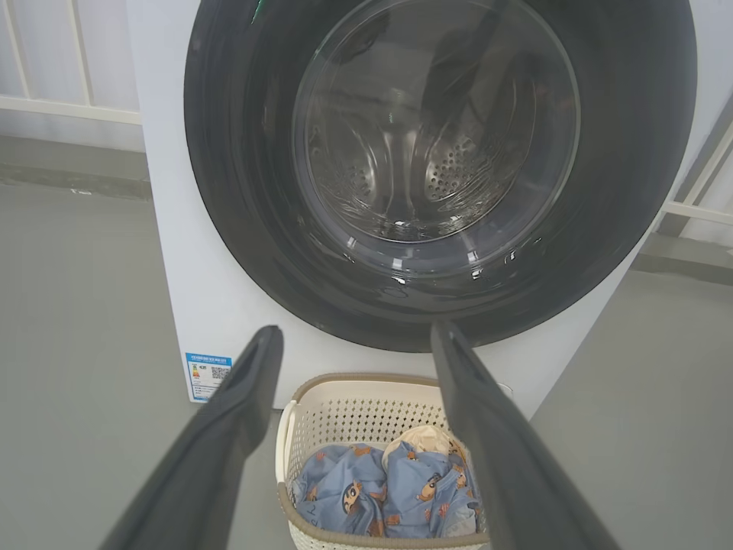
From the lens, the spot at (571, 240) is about 420 millimeters away.
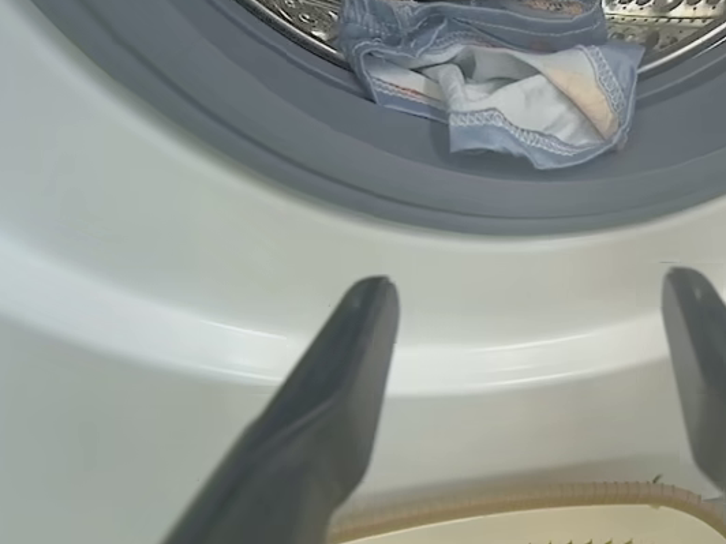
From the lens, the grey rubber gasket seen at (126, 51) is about 186 millimeters away.
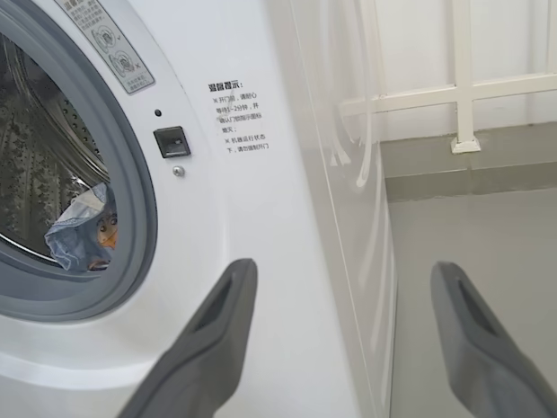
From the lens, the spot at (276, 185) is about 297 millimeters away.
